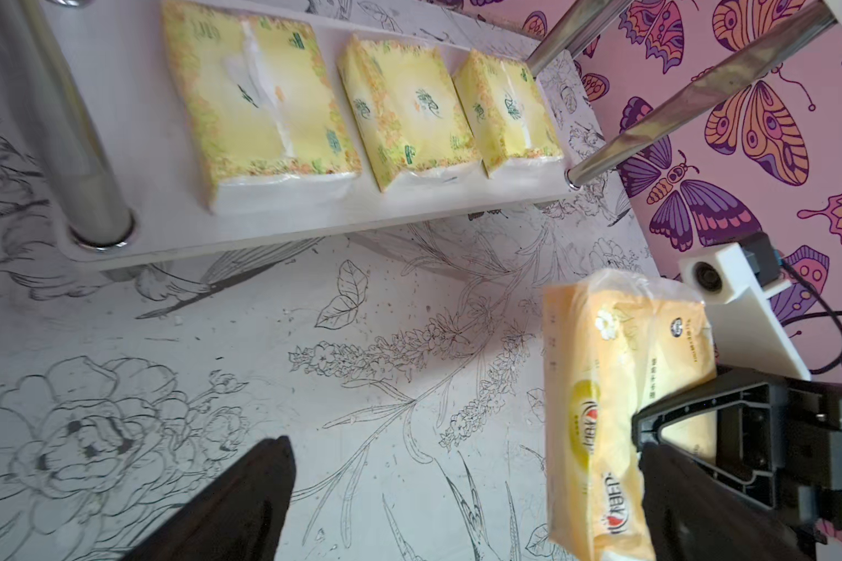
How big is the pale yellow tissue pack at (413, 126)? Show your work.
Real size ≈ 12.7 cm
Opposite edges: (384, 41), (433, 183)
Size in the image = √((433 − 384)² + (183 − 41)²) = 150 px
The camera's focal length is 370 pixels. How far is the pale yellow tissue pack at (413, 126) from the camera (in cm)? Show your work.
Depth = focal length × real size / size in the image = 370 × 12.7 / 150 = 31.3 cm
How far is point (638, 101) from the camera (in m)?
0.702
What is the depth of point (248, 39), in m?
0.247
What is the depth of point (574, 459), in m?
0.188
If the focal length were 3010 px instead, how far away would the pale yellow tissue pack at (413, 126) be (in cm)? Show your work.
Depth = focal length × real size / size in the image = 3010 × 12.7 / 150 = 254.8 cm
